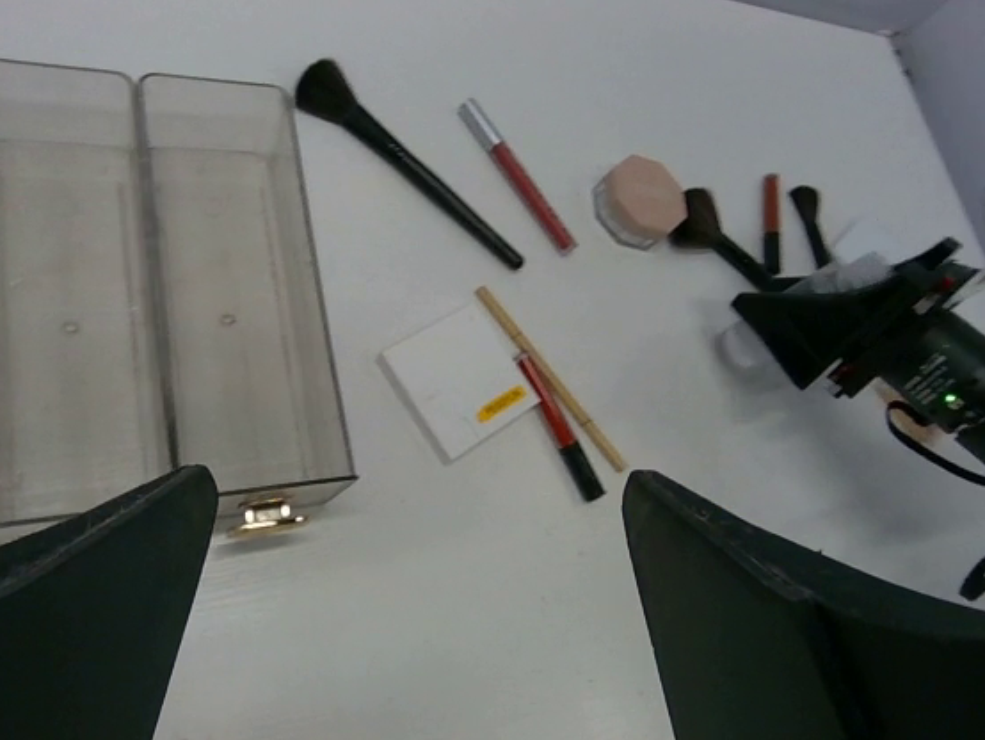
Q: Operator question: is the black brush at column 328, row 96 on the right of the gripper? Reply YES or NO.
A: NO.
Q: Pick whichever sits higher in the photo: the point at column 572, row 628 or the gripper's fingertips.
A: The gripper's fingertips.
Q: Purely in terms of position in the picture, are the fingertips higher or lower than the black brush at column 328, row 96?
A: Lower.
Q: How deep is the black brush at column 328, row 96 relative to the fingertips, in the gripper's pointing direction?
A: 13.8 in.
